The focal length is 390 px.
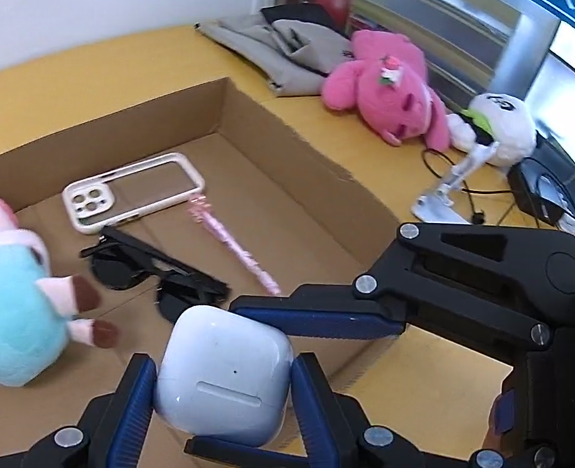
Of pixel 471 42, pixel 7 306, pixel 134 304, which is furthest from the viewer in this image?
pixel 471 42

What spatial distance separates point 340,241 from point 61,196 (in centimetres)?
30.7

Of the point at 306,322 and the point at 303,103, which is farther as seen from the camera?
the point at 303,103

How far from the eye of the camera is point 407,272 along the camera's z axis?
0.417 feet

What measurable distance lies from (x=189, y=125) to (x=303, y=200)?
16.7 cm

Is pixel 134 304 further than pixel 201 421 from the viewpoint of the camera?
Yes

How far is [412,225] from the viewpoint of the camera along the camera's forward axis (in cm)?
13.9

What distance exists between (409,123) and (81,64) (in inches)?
22.68

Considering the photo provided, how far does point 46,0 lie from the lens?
0.522m

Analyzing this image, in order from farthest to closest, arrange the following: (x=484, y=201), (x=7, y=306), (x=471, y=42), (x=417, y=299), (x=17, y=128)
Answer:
1. (x=471, y=42)
2. (x=484, y=201)
3. (x=17, y=128)
4. (x=7, y=306)
5. (x=417, y=299)

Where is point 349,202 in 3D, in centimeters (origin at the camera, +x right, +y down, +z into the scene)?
(6.2, -3.1, 38.4)

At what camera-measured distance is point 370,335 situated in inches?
4.92

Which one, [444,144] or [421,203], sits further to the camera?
[444,144]

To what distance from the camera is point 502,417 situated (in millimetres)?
104

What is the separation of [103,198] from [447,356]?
39.3 cm

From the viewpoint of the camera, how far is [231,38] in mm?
696

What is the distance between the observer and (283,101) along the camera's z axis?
0.609 meters

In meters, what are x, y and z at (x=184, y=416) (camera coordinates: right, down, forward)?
(-0.028, 0.052, 0.099)

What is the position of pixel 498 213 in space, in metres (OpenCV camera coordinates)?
(0.343, -0.038, 0.558)

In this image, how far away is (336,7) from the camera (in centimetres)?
89.2

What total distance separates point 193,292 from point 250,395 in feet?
0.737

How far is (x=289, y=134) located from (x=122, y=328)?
259 mm

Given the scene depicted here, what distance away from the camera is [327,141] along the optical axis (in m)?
0.558
